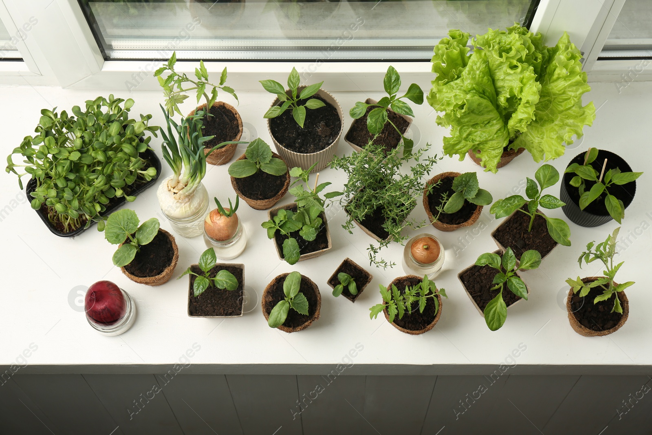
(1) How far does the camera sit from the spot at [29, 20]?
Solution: It's 94.1 centimeters away.
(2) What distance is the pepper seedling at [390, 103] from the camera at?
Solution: Close to 93.4 centimeters.
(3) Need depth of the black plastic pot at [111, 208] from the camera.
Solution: 96.1 centimeters, roughly.
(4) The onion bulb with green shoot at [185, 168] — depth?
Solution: Around 91.0 centimeters.
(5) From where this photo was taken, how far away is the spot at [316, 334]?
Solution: Approximately 92.8 centimeters.
